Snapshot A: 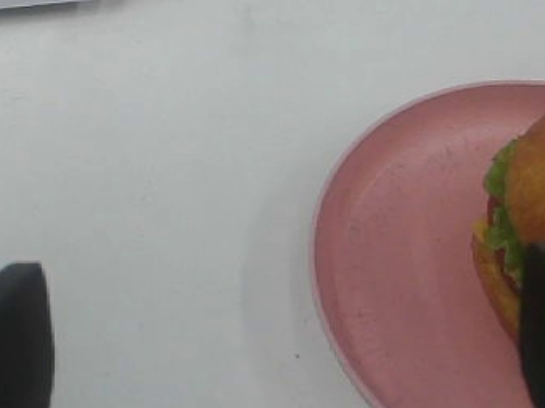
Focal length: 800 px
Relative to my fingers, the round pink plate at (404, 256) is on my right.
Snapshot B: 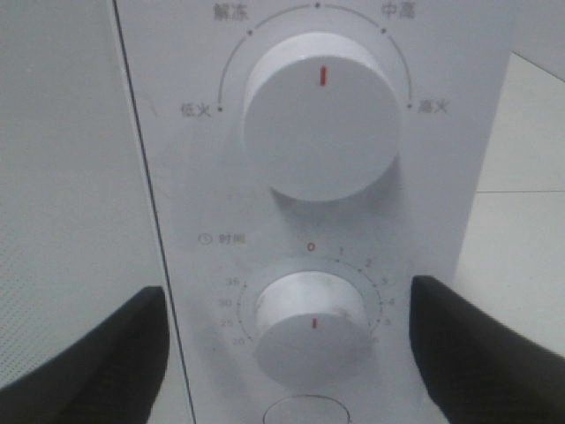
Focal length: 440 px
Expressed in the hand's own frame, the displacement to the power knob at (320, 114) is 0.1 inches right, 2.3 inches up and 0.1 inches forward.
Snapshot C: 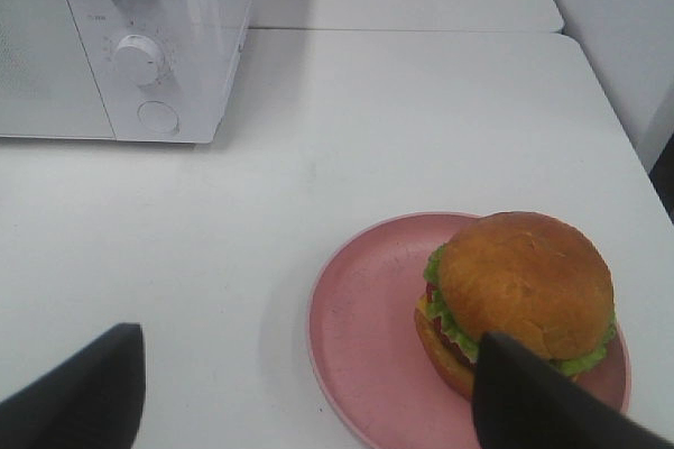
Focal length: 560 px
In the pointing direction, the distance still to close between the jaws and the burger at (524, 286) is 6.5 inches.
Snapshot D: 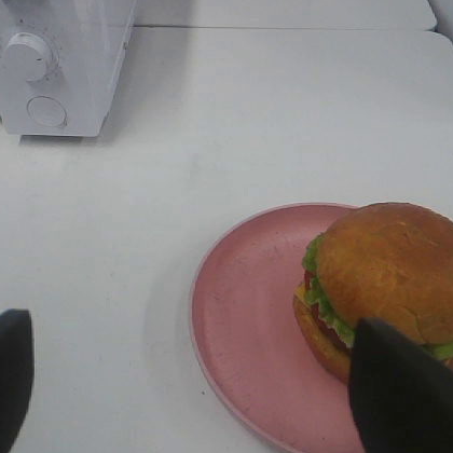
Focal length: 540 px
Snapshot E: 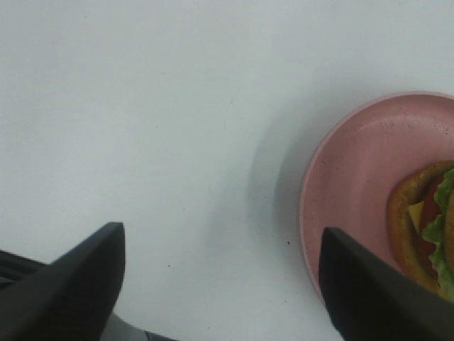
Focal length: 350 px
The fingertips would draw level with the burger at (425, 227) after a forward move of 3.7 inches.
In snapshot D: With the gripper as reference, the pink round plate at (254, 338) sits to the right.
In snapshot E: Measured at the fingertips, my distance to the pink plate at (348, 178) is 7.2 inches.
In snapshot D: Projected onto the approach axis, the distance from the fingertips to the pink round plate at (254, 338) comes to 8.7 inches.
